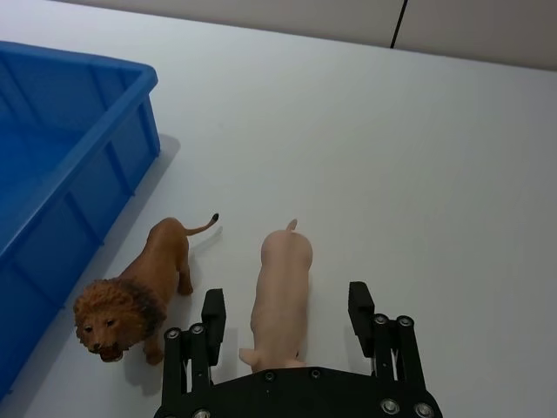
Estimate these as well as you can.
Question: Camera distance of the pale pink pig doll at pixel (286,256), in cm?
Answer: Approx. 18.6 cm

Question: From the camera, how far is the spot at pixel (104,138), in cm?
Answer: Approx. 20.3 cm

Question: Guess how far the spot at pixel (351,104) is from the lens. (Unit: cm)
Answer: Approx. 35.6 cm

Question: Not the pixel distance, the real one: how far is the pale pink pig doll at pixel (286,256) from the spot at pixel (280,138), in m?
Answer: Approx. 0.163 m

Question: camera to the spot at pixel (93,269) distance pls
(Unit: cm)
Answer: Approx. 22.7 cm

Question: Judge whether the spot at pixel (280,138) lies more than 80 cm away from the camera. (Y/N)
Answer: N

